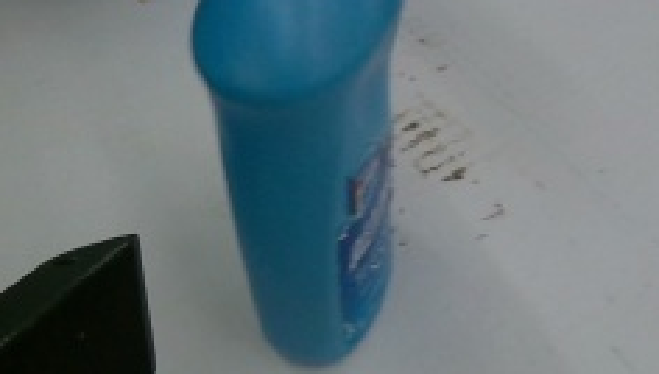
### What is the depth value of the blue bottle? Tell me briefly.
The blue bottle sits about 16.8 centimetres away.

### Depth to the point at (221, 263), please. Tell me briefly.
The depth is 30.6 centimetres.

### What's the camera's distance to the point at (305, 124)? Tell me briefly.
Close to 16.4 centimetres.

